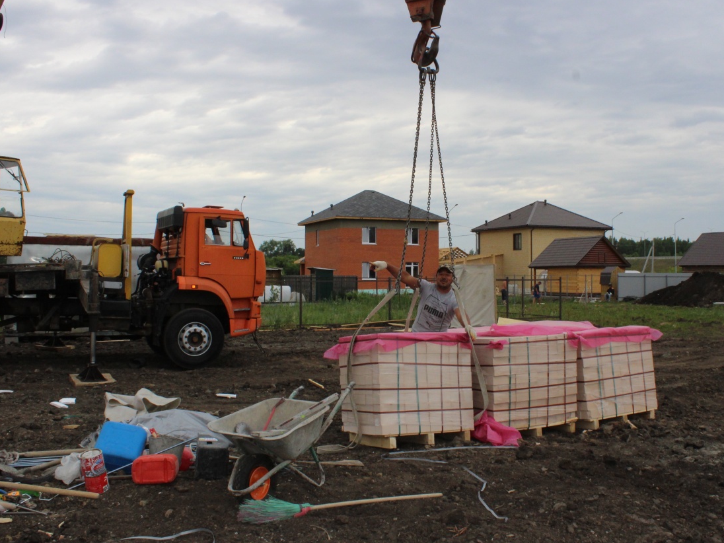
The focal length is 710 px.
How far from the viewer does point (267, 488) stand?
17.5 ft

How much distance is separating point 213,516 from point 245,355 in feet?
31.8

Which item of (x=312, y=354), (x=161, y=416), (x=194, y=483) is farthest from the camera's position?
(x=312, y=354)

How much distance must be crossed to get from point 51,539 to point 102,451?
4.21ft

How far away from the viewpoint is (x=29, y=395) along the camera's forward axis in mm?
10028

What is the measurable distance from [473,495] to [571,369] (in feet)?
8.63

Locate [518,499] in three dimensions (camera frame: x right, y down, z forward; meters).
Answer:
(1.19, 1.73, 5.40)

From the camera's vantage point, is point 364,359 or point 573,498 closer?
point 573,498

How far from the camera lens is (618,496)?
18.0ft

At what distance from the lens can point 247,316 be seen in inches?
503

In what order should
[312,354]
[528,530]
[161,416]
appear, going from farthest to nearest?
[312,354] → [161,416] → [528,530]

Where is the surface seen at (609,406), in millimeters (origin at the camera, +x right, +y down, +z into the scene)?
(2775, 1515, 7899)

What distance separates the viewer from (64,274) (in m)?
11.7

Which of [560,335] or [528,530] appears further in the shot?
[560,335]

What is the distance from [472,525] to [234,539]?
1582 mm

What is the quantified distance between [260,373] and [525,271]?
43.9m

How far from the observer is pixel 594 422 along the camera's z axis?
766cm

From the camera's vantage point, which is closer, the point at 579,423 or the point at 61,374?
the point at 579,423

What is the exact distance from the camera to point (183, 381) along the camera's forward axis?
37.0ft

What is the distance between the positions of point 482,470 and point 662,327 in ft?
57.9

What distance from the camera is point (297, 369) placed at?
1287cm

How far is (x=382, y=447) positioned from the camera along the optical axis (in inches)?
266

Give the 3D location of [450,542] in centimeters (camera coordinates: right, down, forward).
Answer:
(57, 174, 458)
